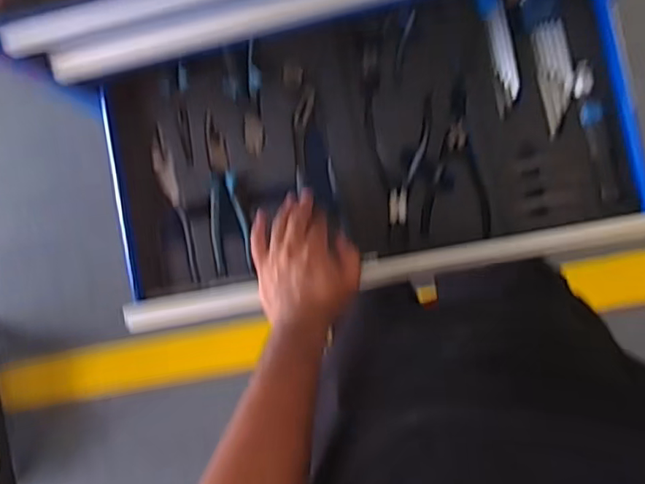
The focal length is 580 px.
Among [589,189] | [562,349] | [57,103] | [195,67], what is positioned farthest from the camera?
[57,103]

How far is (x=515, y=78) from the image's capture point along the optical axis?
0.648 m

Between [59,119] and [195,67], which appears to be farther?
[59,119]

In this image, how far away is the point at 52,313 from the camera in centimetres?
159.4

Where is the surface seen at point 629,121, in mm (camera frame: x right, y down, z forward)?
(329, -129, 623)

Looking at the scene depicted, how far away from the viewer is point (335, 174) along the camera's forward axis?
680 mm

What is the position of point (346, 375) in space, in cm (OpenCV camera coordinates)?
(2.6, 15.0, 64.9)

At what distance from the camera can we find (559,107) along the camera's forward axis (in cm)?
65.7

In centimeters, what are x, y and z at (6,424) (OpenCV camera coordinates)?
(-79.5, 45.9, 145.9)

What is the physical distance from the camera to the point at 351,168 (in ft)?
2.224

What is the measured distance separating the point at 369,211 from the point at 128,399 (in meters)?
1.167

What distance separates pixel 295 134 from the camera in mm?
687

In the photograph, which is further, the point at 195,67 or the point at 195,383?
the point at 195,383

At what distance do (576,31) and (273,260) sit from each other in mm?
419

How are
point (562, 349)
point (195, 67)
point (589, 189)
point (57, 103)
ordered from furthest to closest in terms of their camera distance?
point (57, 103), point (195, 67), point (589, 189), point (562, 349)

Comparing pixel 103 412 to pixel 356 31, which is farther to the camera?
pixel 103 412

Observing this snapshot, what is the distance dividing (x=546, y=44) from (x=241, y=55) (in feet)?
1.156

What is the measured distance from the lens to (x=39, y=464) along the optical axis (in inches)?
59.63

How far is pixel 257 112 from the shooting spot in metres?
0.693

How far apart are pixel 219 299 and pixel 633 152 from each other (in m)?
0.568

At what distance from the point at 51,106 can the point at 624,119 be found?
1399 mm

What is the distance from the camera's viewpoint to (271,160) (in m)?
0.688

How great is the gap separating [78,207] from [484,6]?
1.266 metres
